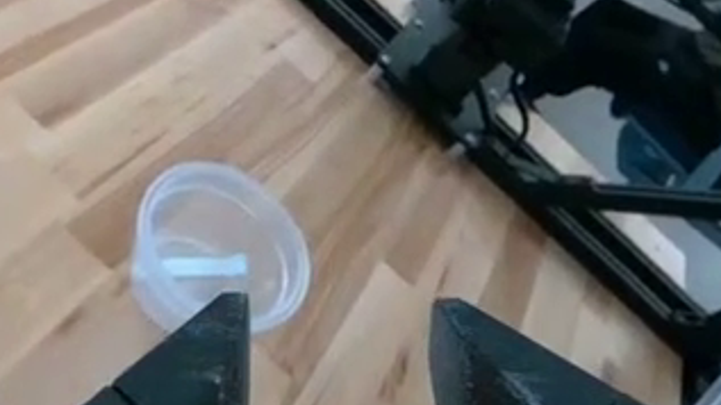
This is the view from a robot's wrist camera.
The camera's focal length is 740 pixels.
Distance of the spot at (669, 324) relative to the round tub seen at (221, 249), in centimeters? 52.1 cm.
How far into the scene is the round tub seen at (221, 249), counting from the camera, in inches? 18.5 in.
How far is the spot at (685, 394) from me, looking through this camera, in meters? 0.751 m.
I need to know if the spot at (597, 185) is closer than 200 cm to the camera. Yes.
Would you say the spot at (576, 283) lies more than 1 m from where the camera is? No.
